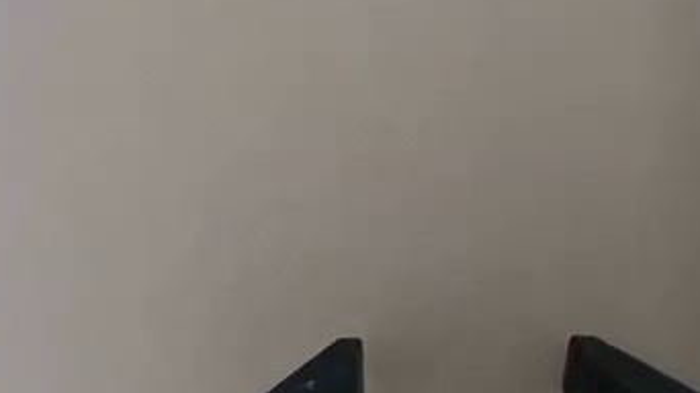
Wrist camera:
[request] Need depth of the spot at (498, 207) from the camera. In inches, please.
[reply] 5
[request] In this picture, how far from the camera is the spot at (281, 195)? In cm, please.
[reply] 12
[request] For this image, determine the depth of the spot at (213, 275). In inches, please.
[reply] 5
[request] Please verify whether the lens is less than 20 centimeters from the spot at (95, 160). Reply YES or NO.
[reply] YES
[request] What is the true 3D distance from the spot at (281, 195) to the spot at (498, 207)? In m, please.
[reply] 0.04
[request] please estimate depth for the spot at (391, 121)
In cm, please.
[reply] 12
